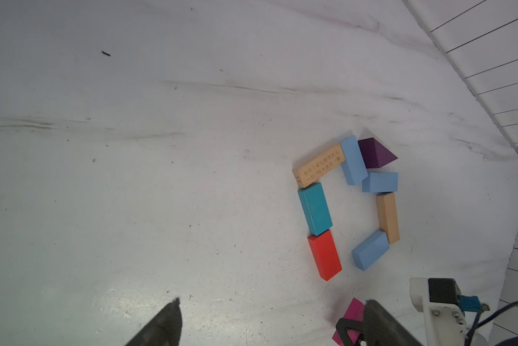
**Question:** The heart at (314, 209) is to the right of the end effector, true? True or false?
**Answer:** true

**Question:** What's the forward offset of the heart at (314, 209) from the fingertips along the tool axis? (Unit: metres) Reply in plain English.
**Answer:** Still 0.220 metres.

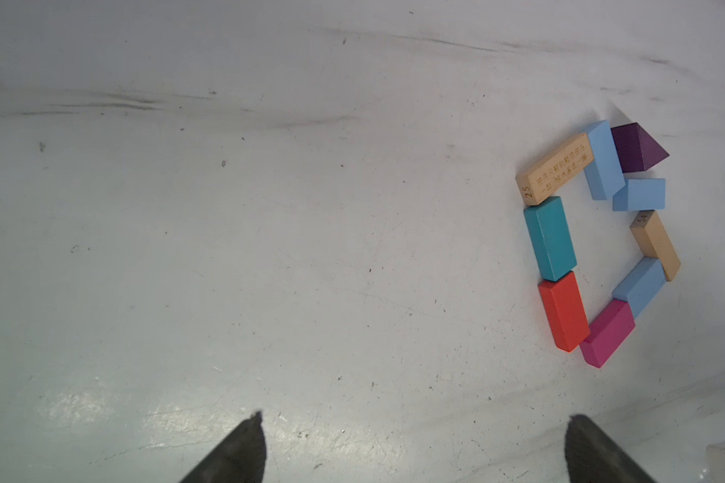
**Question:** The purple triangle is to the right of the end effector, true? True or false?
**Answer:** true

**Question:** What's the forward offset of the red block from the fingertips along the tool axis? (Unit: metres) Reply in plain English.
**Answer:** Still 0.174 metres.

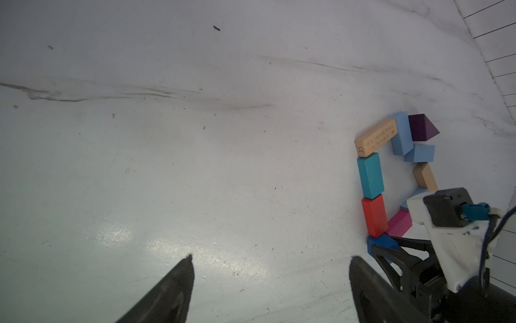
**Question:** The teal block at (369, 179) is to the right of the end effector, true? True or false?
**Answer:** true

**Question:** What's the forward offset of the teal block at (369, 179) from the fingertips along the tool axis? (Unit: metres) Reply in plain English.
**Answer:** Still 0.165 metres.

